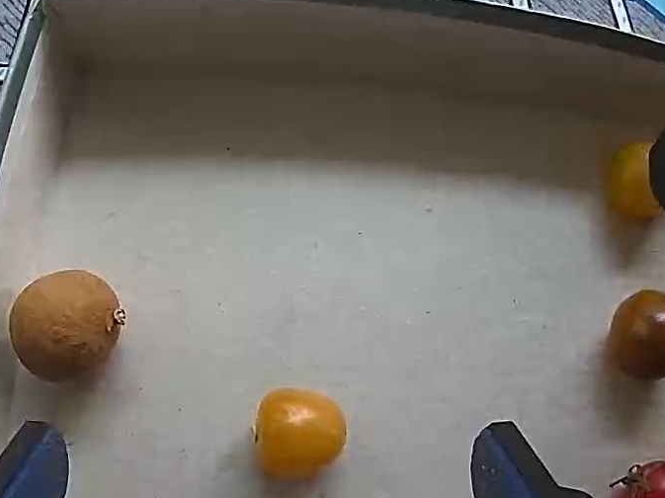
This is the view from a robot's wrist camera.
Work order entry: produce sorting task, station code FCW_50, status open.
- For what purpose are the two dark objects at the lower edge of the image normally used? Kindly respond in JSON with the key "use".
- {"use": "gripping and picking up objects"}
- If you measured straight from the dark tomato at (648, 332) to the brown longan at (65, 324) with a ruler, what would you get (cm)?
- 13.3cm
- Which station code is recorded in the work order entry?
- The recorded station code is FCW_50.
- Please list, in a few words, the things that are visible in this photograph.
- Small fruits, a shallow tray, gripper fingertips
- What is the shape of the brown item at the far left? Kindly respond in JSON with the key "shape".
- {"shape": "round"}
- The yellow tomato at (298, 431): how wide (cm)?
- 2.0cm
